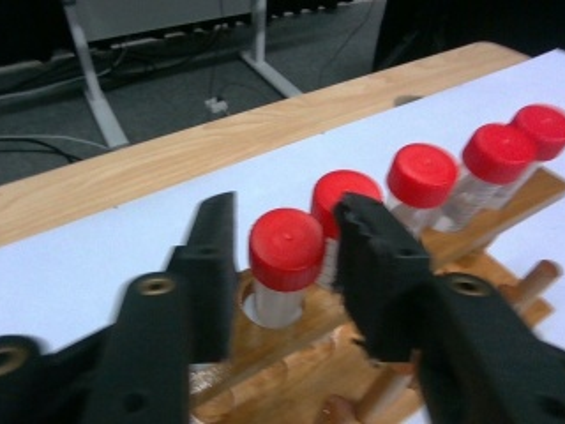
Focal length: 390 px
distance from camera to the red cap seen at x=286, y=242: 8.6 cm.
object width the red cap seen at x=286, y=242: 1.6 cm.
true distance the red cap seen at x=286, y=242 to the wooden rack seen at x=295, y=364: 12.9 cm.
